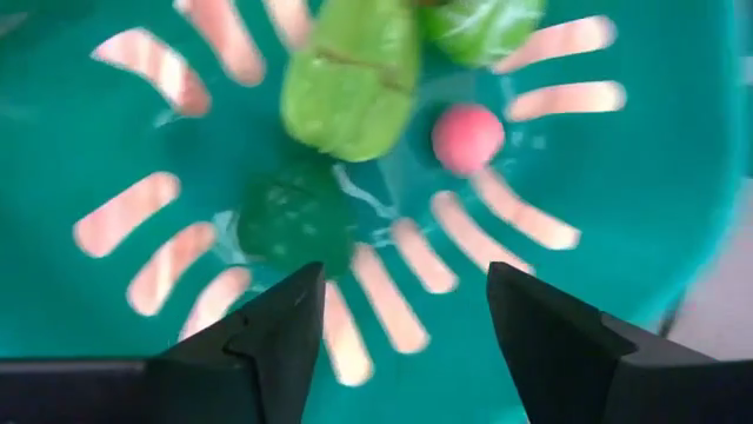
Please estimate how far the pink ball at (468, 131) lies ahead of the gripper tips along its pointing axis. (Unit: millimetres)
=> 82 mm.
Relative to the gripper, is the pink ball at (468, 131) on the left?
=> No.
